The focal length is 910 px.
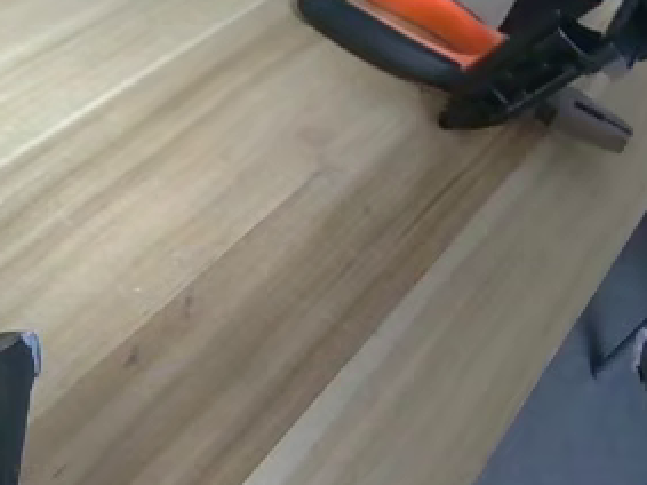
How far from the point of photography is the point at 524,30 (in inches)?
14.62

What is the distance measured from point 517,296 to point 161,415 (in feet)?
0.48

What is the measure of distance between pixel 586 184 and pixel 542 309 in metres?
0.08

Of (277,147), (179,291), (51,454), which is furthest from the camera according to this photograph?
(277,147)

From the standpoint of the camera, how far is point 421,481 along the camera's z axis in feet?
0.92

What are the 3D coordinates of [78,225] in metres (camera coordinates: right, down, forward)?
(-0.084, -0.006, 0.305)

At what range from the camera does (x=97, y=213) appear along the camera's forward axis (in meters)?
0.31

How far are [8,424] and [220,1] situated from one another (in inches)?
13.42

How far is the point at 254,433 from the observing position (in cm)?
27.4

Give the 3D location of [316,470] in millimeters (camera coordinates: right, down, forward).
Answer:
(-2, 69, 272)

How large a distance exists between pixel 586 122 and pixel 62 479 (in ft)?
0.90

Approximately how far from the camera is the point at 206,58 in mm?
380

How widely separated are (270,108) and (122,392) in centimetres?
14.9

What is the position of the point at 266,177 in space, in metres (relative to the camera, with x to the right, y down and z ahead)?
(-0.022, -0.025, 0.346)

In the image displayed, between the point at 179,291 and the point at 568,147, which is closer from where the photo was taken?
the point at 179,291

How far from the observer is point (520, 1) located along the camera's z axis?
0.38 meters

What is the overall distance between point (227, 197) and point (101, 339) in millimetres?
80

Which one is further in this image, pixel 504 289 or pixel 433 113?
pixel 433 113

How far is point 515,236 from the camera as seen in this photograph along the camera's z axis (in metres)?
0.36

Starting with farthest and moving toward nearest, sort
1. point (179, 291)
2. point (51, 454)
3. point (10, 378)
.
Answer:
point (179, 291) → point (51, 454) → point (10, 378)

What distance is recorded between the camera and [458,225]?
1.176ft

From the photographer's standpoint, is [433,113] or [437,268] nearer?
[437,268]

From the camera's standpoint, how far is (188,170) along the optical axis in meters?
0.34
